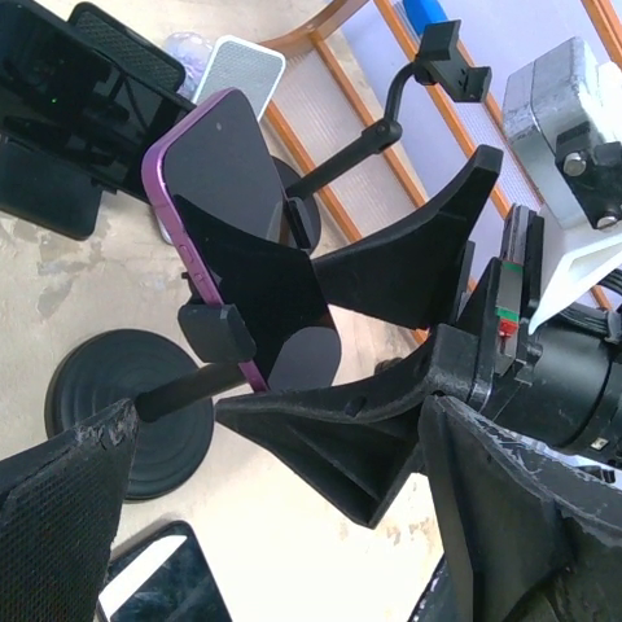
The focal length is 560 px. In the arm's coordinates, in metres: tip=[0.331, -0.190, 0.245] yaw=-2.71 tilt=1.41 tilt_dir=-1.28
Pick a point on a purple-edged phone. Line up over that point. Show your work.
Purple-edged phone: at (213, 187)
Spot straight below the gripper: (10, 523)
Gap right in the image ~ -0.019 m, after correcting for the viewing angle (in raw pixels, the point is right of the landing spot)
Gap up in the image ~ 0.084 m
Image right, in the arm's axes = (cos(yaw), sin(yaw)) = (cos(-2.71), sin(-2.71)) = (-0.908, -0.418)
Image up, in the arm's axes = (-sin(yaw), cos(yaw)) = (0.418, -0.908)
Move = gap right * image right + gap up * image up = -0.019 * (-0.908, -0.418) + 0.084 * (0.418, -0.908) = (0.052, -0.068) m
New position = tip + move = (0.331, -0.190) + (0.052, -0.068) = (0.383, -0.258) m
Length of the move = sqrt(0.052**2 + (-0.068)**2) = 0.086 m
Lined up already (within 0.02 m)? 0.086 >= 0.02, so no
